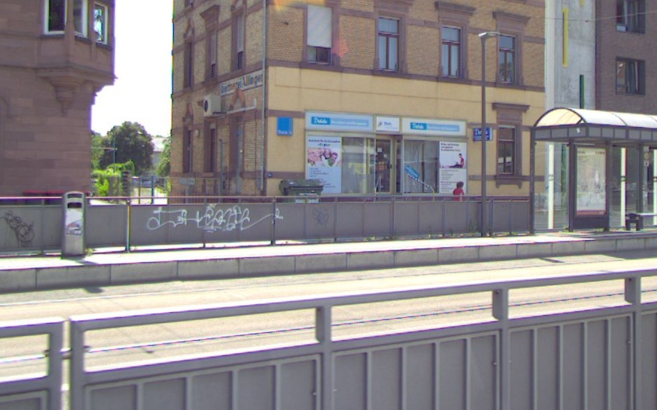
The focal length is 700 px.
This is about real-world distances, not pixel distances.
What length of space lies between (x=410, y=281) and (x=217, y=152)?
1930cm

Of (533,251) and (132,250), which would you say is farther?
(533,251)

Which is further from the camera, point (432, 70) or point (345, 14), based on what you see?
point (432, 70)

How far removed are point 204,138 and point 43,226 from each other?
1853cm

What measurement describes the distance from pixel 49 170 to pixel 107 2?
5.48 m

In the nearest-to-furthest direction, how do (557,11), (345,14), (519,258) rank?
(519,258) → (345,14) → (557,11)

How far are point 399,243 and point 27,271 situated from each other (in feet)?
20.6

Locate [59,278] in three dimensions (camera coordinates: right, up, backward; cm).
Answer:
(-368, -96, -992)

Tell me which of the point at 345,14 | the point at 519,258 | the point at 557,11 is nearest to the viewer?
the point at 519,258

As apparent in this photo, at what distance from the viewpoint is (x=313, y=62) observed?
25342 millimetres

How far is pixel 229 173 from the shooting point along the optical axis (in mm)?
27708

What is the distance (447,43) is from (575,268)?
61.8 ft

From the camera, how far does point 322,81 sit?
25.6 meters

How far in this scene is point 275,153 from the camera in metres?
24.9

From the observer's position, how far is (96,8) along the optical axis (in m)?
22.4

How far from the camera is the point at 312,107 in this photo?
83.4 ft

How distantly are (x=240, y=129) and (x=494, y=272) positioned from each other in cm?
1724

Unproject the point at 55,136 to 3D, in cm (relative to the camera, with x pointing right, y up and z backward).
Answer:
(-815, 201, -2138)

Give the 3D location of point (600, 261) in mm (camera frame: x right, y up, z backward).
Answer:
(4747, -953, -12148)

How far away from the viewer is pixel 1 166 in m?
20.7

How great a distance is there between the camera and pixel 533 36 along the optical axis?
30385 millimetres

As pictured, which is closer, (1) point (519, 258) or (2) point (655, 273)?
(2) point (655, 273)

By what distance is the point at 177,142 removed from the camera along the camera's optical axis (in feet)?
111
